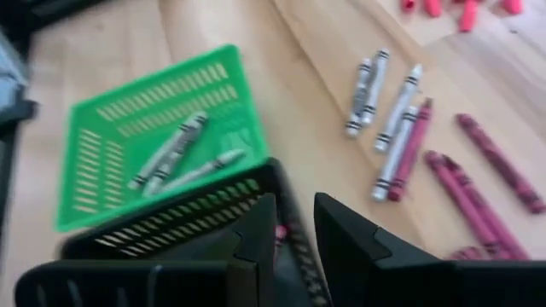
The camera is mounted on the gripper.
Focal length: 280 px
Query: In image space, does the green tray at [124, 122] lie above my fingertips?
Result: yes
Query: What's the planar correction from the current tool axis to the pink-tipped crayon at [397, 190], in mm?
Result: 77 millimetres right; 35 millimetres down
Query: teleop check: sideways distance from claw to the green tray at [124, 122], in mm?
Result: 147 millimetres left
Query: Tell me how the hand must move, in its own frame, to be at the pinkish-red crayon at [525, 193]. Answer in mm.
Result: 153 millimetres right; 29 millimetres down; 61 millimetres forward
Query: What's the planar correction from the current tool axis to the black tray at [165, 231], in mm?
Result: 86 millimetres left; 65 millimetres down
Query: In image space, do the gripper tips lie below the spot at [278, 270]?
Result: no
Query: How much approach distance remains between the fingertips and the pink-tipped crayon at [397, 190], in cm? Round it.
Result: 8 centimetres
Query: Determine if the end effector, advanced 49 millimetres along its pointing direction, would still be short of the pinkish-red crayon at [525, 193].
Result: yes
